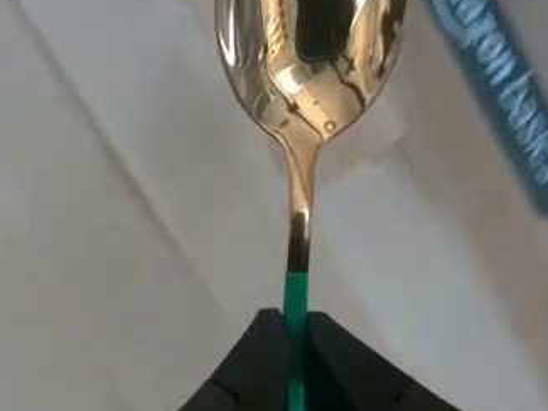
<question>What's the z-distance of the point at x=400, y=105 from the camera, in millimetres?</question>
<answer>I'd say 187 mm.</answer>
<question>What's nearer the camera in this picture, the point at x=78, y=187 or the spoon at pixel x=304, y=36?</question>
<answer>I'd say the spoon at pixel x=304, y=36.</answer>
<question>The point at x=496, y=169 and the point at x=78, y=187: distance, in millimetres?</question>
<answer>Looks like 140 mm.</answer>
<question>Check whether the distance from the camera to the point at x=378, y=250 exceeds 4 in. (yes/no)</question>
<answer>yes</answer>
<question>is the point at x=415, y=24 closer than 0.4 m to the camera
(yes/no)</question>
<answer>yes</answer>
